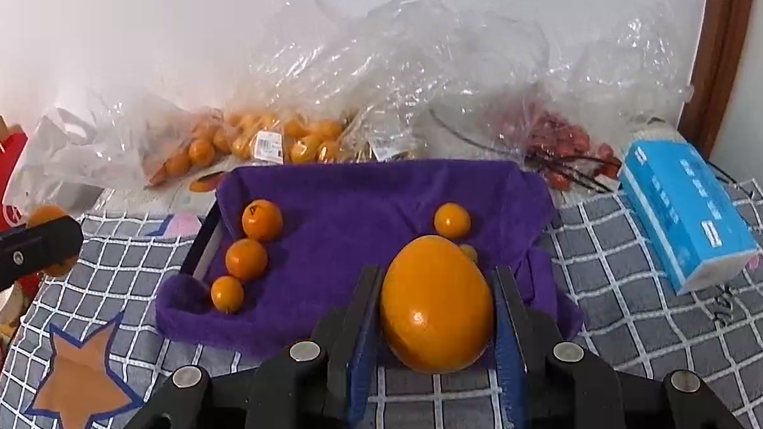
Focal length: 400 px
Q: Quick check: width of the orange at (434, 297), in inches?
A: 1.2 inches.
Q: which is nearer, the blue tissue pack at (705, 242) or the purple towel at (349, 216)
A: The blue tissue pack.
